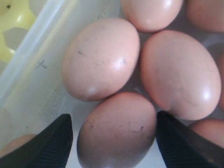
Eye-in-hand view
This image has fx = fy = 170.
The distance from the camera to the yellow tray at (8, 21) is 104 millimetres.
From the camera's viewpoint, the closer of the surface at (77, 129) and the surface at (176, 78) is the surface at (176, 78).
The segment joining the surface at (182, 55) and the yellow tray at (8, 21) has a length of 103 millimetres.
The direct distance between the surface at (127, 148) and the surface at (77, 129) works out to 58 millimetres.
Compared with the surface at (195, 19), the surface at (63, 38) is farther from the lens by 32 millimetres.
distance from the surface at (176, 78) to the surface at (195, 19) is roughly 40 millimetres
